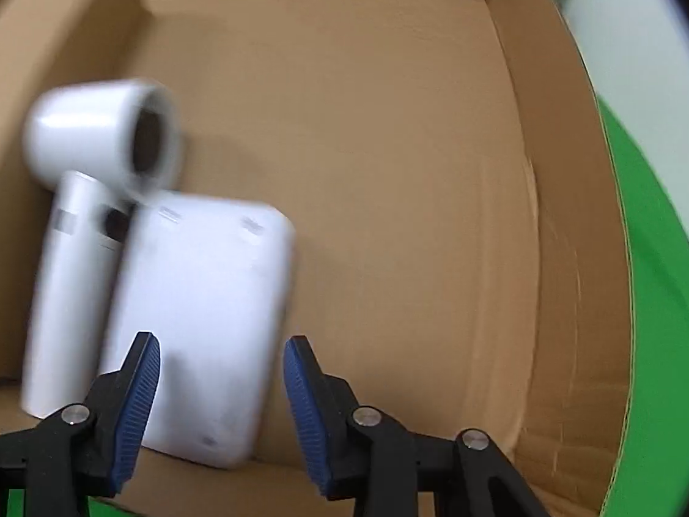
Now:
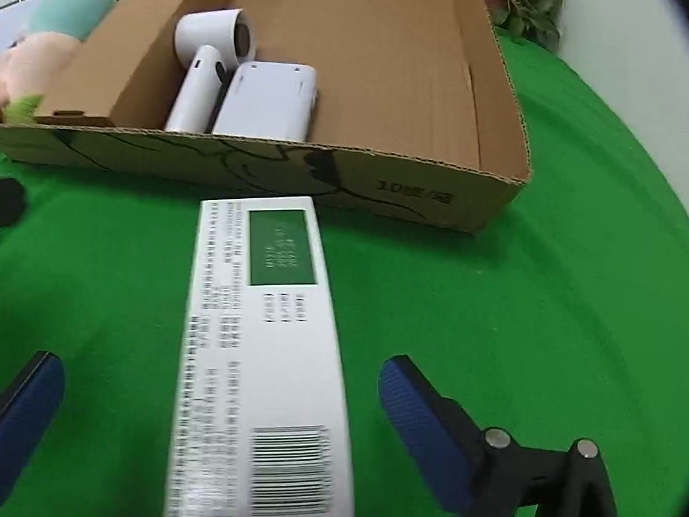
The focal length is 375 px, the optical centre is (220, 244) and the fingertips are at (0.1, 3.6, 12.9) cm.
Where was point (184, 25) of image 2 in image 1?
[42, 120]
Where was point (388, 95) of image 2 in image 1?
[408, 231]
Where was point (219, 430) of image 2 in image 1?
out of view
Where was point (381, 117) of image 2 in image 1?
[394, 288]
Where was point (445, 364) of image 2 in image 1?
out of view
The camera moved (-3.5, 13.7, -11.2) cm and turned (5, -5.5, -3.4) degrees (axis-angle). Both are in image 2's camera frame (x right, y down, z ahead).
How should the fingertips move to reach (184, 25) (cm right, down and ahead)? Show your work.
Match in image 1: (42, 120)
Lens distortion: too large to triangulate
Depth: about 27.9 cm
Right of the camera: about -3.0 cm
Down from the camera: about -18.6 cm
From the fingertips = (right, down, depth) - fingertips = (-3.0, -18.6, 27.9) - (0.1, 3.6, 12.9) = (-3.1, -22.2, 15.0) cm
Between the fingers? no
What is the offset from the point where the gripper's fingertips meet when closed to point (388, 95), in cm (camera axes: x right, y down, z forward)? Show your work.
Match in image 1: (408, 231)
Lens distortion: too large to triangulate
Depth: about 26.4 cm
Right of the camera: about 13.6 cm
Down from the camera: about -12.0 cm
From the fingertips = (right, down, depth) - fingertips = (13.6, -12.0, 26.4) - (0.1, 3.6, 12.9) = (13.5, -15.6, 13.5) cm
Between the fingers? no
